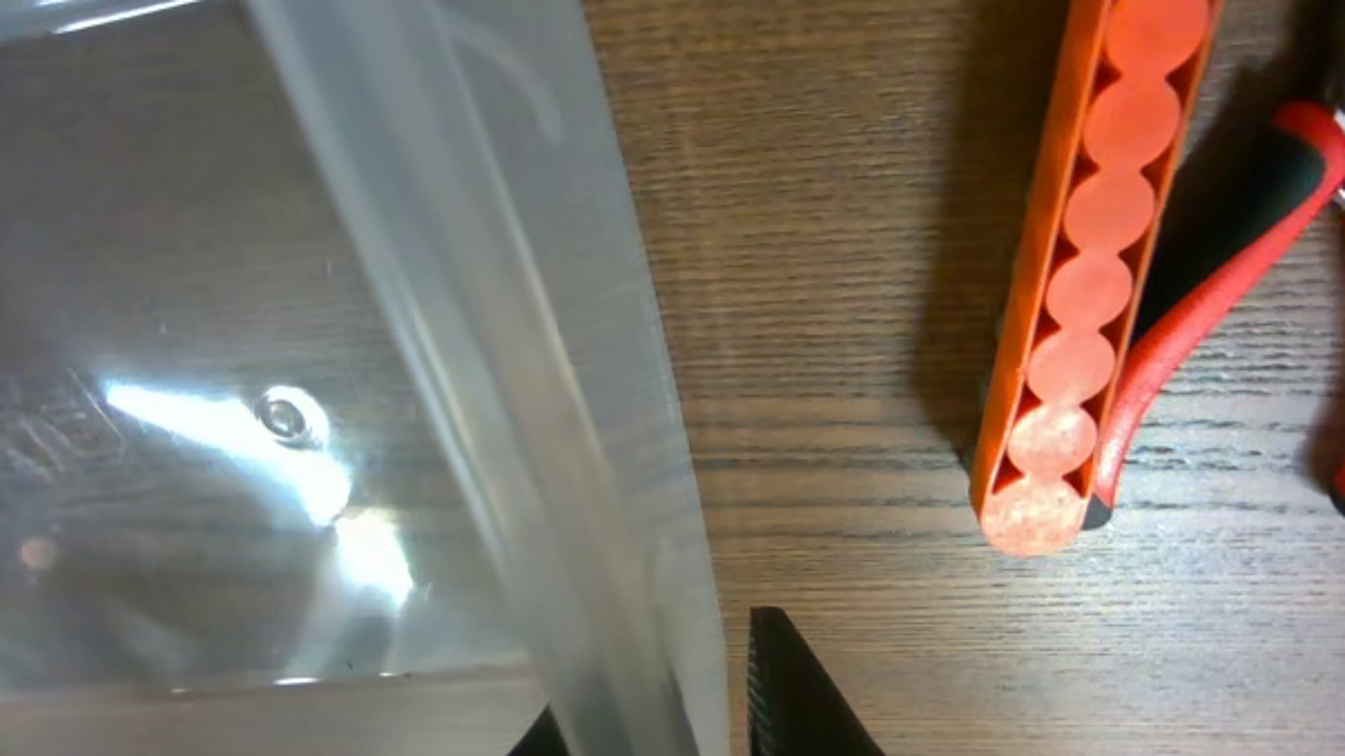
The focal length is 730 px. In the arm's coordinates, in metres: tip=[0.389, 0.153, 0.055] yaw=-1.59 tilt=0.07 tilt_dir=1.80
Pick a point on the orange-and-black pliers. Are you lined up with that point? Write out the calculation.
Orange-and-black pliers: pixel (1312, 172)
Spot straight below the gripper: (715, 406)
Offset right in the image: about 0.093 m
Offset up in the image: about 0.052 m
Image right, in the arm's axes = (cos(yaw), sin(yaw)) = (cos(-1.59), sin(-1.59)) = (-0.019, -1.000)
Image up, in the arm's axes = (-sin(yaw), cos(yaw)) = (1.000, -0.019)
Move = offset right * image right + offset up * image up = 0.093 * (-0.019, -1.000) + 0.052 * (1.000, -0.019) = (0.050, -0.094) m
New position = tip + move = (0.389, 0.153) + (0.050, -0.094) = (0.439, 0.059) m
Distance to move = sqrt(0.050^2 + (-0.094)^2) = 0.106 m
Lined up (within 0.02 m)? 0.106 >= 0.02, so no
